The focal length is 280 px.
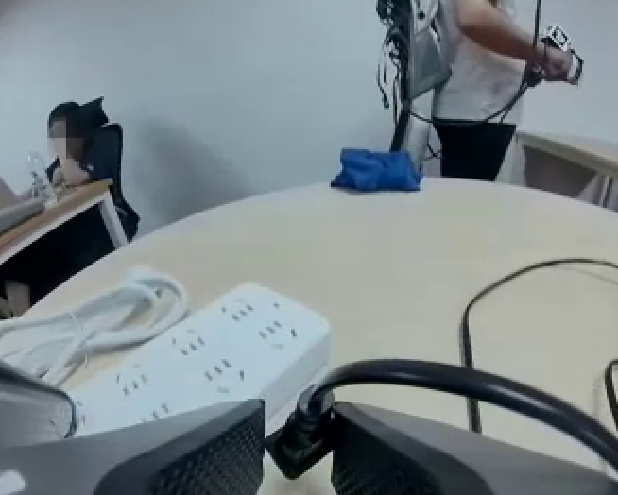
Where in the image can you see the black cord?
[513,401]

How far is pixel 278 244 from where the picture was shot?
333 mm

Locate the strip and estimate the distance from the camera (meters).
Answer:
[197,346], 0.160 meters

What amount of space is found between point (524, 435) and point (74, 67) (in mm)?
2298

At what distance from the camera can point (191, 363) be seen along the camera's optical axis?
0.488ft

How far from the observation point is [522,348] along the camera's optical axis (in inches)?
6.42

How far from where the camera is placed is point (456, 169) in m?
0.89

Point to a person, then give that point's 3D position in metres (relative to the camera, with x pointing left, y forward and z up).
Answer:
[479,42], at (-0.417, 0.573, 0.516)

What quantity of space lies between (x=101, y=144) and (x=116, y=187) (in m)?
0.22

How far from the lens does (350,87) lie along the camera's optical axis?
140.7 centimetres

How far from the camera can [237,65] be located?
4.475 ft

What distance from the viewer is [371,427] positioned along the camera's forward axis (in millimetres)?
80

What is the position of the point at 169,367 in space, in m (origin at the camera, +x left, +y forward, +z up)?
(0.082, 0.146, -0.069)

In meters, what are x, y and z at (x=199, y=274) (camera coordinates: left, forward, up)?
(0.115, 0.286, -0.028)

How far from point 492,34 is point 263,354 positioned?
829 millimetres

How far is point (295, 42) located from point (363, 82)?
15.86 inches

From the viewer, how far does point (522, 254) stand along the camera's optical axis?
26.8 cm

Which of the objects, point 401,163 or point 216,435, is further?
point 401,163

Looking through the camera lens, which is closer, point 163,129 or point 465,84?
point 465,84

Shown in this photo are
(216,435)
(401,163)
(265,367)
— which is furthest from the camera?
(401,163)
